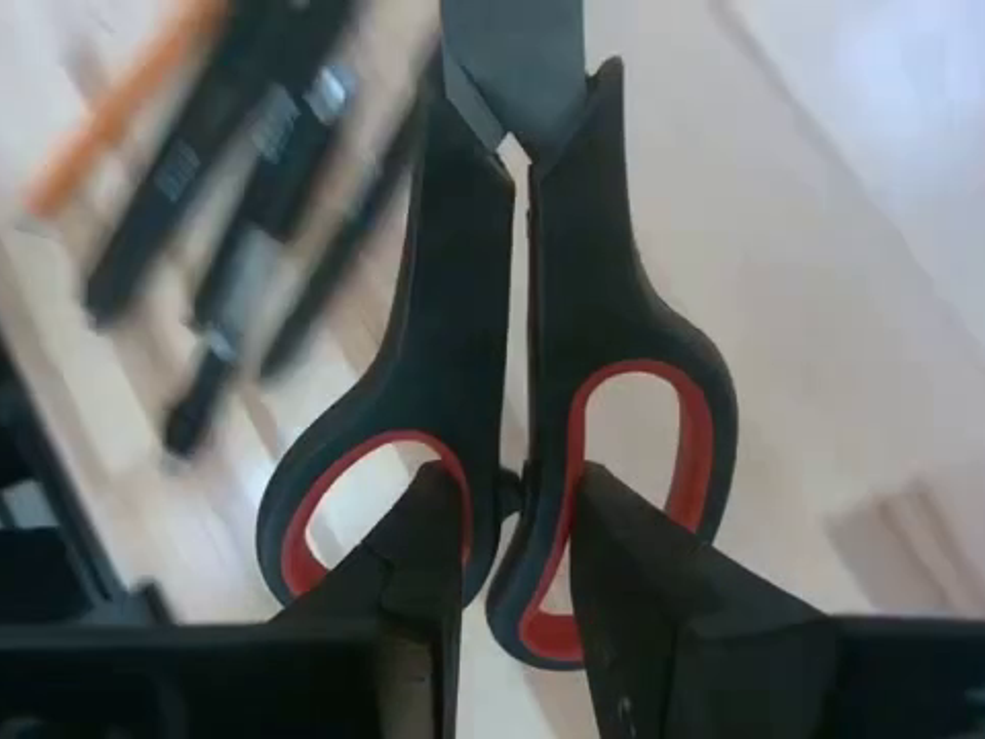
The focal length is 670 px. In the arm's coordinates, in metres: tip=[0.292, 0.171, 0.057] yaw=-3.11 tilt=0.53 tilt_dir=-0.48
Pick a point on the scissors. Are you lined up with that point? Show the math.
Scissors: at (511, 85)
Where the gripper would land: (507, 486)
Gap right in the image ≈ 0.010 m
Gap up in the image ≈ 0.056 m
Image right, in the arm's axes = (cos(yaw), sin(yaw)) = (cos(-3.11), sin(-3.11)) = (-1.000, -0.032)
Image up, in the arm's axes = (-sin(yaw), cos(yaw)) = (0.032, -1.000)
Move = gap right * image right + gap up * image up = 0.010 * (-1.000, -0.032) + 0.056 * (0.032, -1.000) = (-0.008, -0.056) m
Target = tip + move = (0.292, 0.171) + (-0.008, -0.056) = (0.284, 0.115) m
Distance to move = sqrt((-0.008)^2 + (-0.056)^2) = 0.057 m
Lined up (within 0.02 m)? 0.057 >= 0.02, so no
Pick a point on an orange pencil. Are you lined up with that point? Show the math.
Orange pencil: at (79, 161)
Where the gripper would land: (507, 486)
Gap right in the image ≈ -0.194 m
Gap up in the image ≈ 0.081 m
Image right, in the arm's axes = (cos(yaw), sin(yaw)) = (cos(-3.11), sin(-3.11)) = (-1.000, -0.032)
Image up, in the arm's axes = (-sin(yaw), cos(yaw)) = (0.032, -1.000)
Move = gap right * image right + gap up * image up = -0.194 * (-1.000, -0.032) + 0.081 * (0.032, -1.000) = (0.197, -0.075) m
Target = tip + move = (0.292, 0.171) + (0.197, -0.075) = (0.489, 0.096) m
Distance to move = sqrt(0.197^2 + (-0.075)^2) = 0.211 m
Lined up (within 0.02 m)? 0.211 >= 0.02, so no
